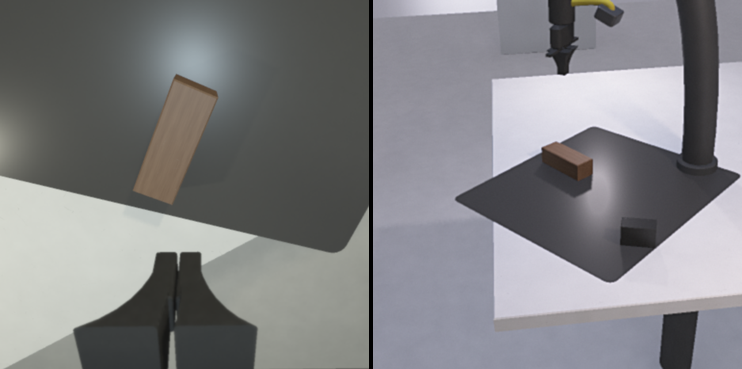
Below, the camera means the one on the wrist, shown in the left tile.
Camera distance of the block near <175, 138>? About 31.5 cm from the camera.
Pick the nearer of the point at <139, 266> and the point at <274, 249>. The point at <139, 266> sits closer.
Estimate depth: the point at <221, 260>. It's 121.5 cm away.
